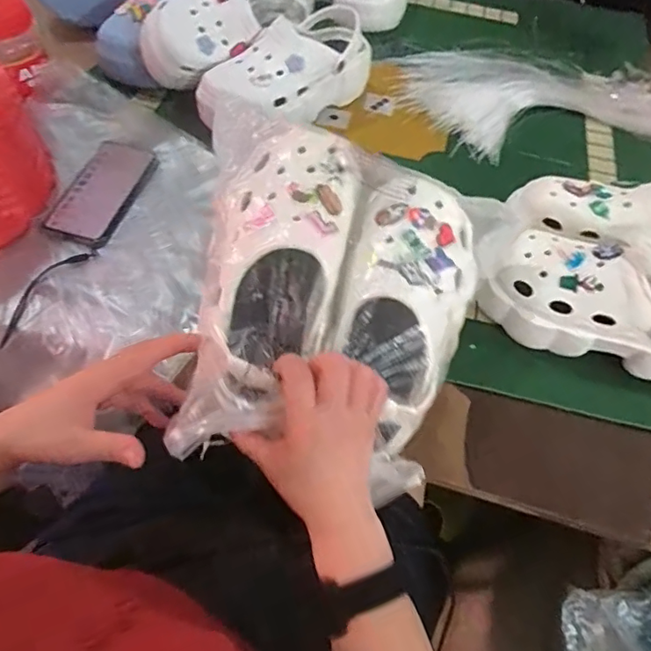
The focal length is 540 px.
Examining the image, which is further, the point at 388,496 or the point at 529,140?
the point at 529,140

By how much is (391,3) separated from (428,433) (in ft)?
2.395

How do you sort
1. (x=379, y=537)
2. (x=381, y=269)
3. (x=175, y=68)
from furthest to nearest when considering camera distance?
(x=175, y=68) → (x=381, y=269) → (x=379, y=537)

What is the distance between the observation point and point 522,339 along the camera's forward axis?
58.2 cm

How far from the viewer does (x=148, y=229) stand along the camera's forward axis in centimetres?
63.3

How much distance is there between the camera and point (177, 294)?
575mm

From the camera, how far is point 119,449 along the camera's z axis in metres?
0.377

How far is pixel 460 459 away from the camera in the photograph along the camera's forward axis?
51.8 centimetres

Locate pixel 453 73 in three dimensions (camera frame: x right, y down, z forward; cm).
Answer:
(20.1, -39.4, 84.0)

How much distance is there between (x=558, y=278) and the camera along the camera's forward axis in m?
0.551

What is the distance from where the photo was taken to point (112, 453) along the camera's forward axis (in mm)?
379

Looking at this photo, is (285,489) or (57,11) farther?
(57,11)

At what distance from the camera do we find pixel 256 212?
452 millimetres

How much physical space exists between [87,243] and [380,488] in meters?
0.434

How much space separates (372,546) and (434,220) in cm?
27.0

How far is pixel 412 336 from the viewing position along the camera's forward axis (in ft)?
1.415

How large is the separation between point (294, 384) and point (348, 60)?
1.755 ft

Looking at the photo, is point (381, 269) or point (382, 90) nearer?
point (381, 269)

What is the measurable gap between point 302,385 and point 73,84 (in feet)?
1.826

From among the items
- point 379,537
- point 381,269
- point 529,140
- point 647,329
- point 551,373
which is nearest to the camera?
point 379,537

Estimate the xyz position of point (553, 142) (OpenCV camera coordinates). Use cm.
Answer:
(33.4, -26.7, 78.6)

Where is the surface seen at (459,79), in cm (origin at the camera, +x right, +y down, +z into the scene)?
(20.7, -38.2, 83.4)

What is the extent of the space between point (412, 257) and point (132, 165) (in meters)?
0.420
